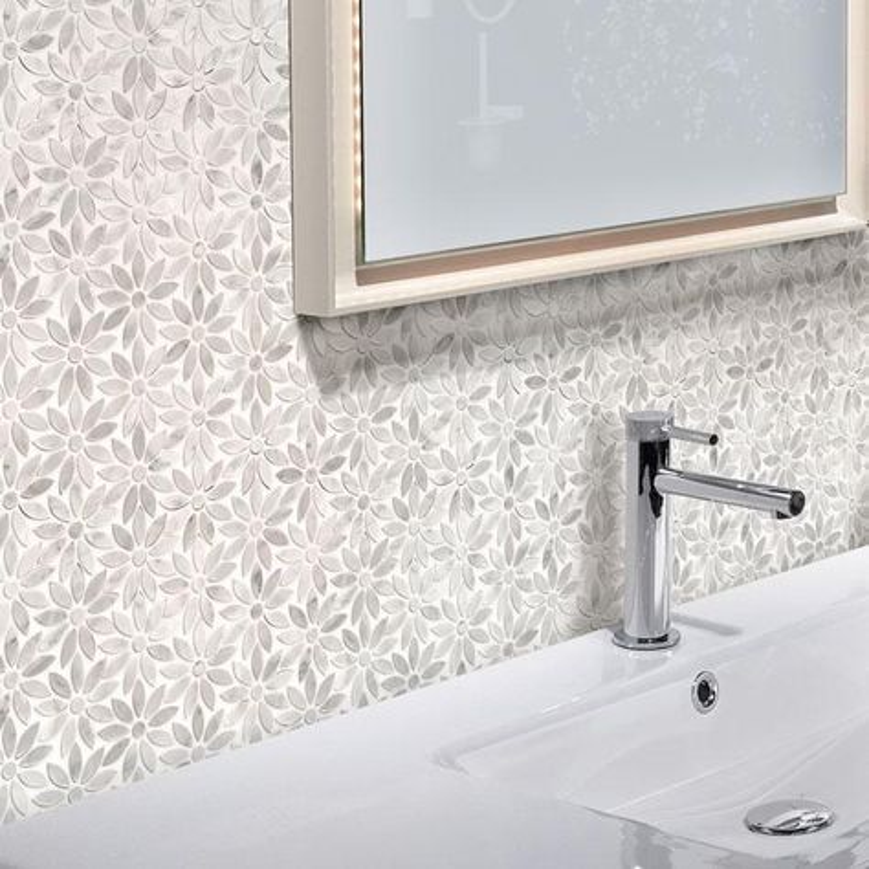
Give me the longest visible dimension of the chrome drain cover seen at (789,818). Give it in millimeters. 62 mm.
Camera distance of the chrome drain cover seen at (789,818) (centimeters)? 207.3 cm.
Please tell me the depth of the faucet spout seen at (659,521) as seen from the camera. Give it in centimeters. 219.3 cm.
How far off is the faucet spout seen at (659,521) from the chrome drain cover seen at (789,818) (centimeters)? 25.3 cm.
